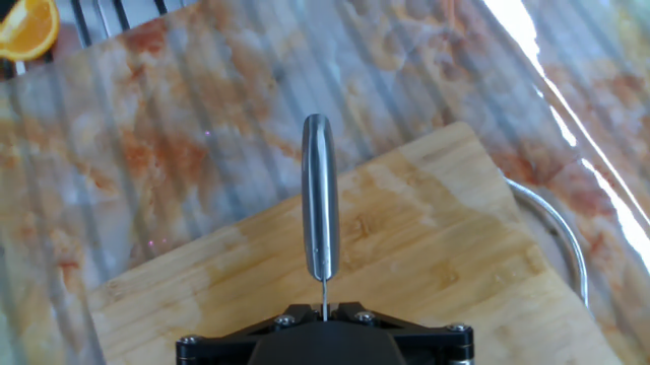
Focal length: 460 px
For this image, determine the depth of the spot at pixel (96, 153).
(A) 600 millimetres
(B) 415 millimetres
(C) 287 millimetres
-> (B) 415 millimetres
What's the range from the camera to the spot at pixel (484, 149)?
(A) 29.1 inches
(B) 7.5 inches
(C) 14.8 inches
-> (C) 14.8 inches
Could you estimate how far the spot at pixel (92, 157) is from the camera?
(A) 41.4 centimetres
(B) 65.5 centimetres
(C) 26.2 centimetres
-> (A) 41.4 centimetres
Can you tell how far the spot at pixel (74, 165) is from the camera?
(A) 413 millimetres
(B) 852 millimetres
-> (A) 413 millimetres
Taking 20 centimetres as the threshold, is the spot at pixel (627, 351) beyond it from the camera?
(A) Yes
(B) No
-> (A) Yes
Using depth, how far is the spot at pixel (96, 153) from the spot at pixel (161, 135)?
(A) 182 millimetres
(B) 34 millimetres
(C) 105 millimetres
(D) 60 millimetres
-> (D) 60 millimetres
